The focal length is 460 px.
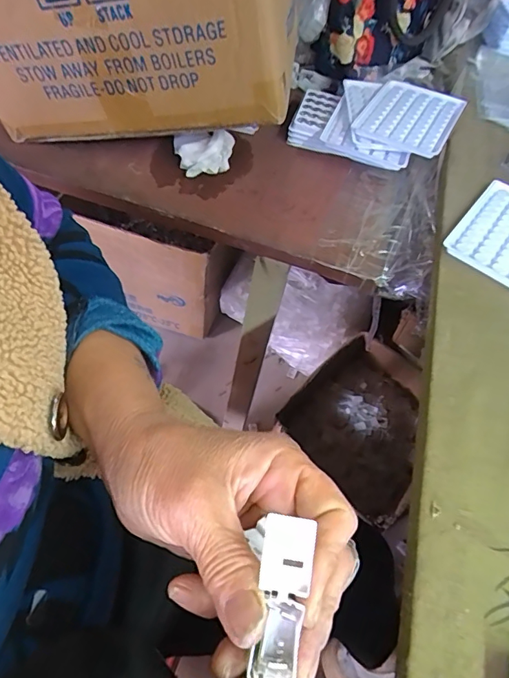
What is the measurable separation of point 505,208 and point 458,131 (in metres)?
0.133

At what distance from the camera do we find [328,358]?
1.131 meters

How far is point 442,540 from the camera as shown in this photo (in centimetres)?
24.0

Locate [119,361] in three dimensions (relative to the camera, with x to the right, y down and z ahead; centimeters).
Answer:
(-7.8, 1.3, 26.5)

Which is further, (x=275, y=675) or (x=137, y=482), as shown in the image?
(x=137, y=482)

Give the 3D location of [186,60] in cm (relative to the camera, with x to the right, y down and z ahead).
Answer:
(-5.4, -22.4, 36.8)

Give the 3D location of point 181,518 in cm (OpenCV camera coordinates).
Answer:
(-2.9, 7.1, 18.2)

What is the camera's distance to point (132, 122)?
422mm

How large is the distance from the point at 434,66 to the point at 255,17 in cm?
40.2

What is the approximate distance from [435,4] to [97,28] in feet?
1.547

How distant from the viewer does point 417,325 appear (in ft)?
3.291

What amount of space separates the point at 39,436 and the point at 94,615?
13.1 centimetres

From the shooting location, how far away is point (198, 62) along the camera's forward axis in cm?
36.9

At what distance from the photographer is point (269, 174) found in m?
0.479

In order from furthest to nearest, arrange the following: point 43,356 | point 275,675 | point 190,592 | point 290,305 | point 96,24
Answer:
1. point 290,305
2. point 96,24
3. point 43,356
4. point 190,592
5. point 275,675

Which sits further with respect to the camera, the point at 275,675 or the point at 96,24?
the point at 96,24

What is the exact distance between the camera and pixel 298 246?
42.4 centimetres

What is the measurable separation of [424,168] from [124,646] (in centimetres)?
49.1

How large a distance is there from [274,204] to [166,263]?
0.592m

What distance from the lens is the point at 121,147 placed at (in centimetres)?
47.6

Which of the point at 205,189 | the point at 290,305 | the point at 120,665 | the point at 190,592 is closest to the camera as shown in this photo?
the point at 190,592

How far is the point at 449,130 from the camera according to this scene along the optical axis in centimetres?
49.0

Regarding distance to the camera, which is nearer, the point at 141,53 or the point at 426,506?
the point at 426,506
